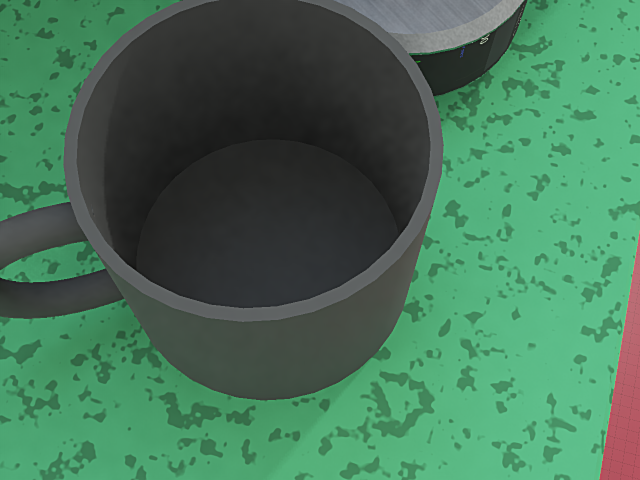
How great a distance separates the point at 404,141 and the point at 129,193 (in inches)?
3.15

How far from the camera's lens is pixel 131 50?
0.22 metres

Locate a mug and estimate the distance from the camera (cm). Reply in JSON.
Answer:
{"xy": [244, 192], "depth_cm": 27.9}

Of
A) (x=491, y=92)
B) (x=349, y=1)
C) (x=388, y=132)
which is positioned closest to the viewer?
(x=388, y=132)

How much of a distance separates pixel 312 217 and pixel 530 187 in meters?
0.07

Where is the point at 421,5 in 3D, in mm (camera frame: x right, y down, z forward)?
(30, -70, 265)

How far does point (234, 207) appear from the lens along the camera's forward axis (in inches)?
10.89

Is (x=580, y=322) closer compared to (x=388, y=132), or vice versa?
(x=388, y=132)

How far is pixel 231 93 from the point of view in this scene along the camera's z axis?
0.846 feet

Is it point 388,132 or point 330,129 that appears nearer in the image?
point 388,132

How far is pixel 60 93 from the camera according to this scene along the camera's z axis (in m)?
0.30

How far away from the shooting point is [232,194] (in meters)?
0.28

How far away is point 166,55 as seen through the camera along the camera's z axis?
22.8cm

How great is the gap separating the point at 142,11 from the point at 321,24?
109 mm

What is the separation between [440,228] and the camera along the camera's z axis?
27.8cm

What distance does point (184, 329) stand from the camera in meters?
0.20

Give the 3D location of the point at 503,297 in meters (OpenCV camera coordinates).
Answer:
(0.056, 0.018, 0.270)

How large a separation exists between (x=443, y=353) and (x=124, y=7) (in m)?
0.16
